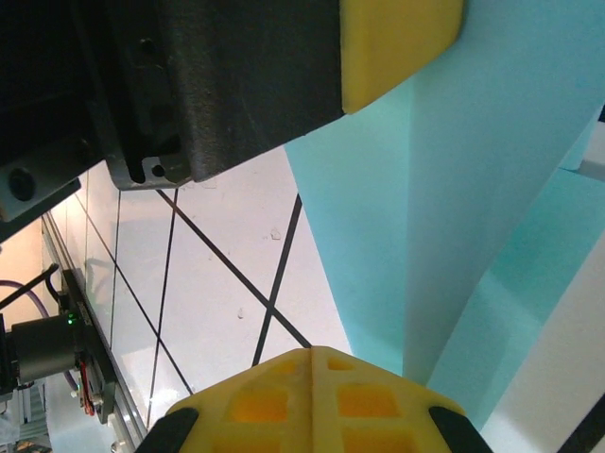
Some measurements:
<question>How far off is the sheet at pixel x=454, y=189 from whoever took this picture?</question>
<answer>0.093 metres.</answer>
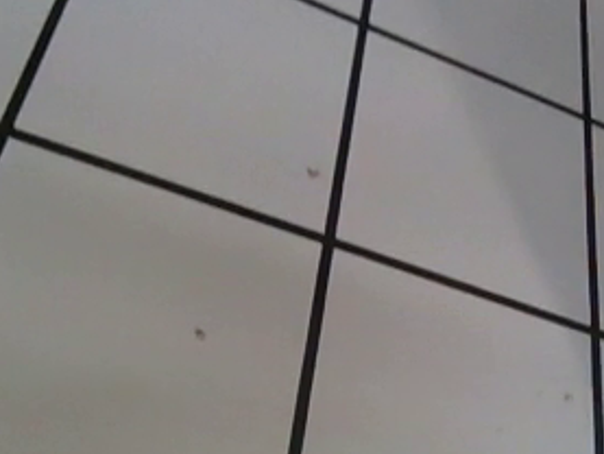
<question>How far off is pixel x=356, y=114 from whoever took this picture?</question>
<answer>0.302 metres.</answer>
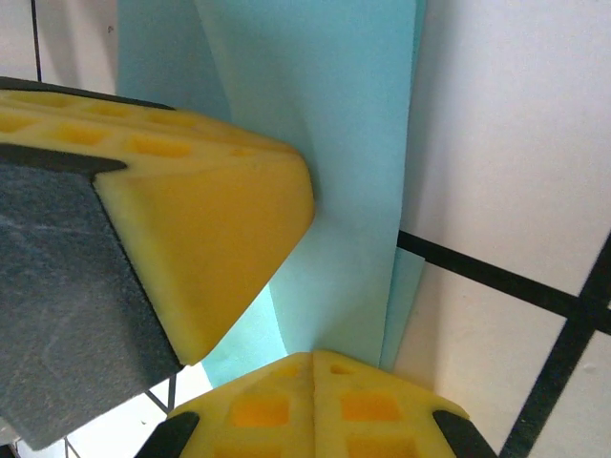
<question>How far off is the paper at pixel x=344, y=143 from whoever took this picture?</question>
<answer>0.073 metres.</answer>
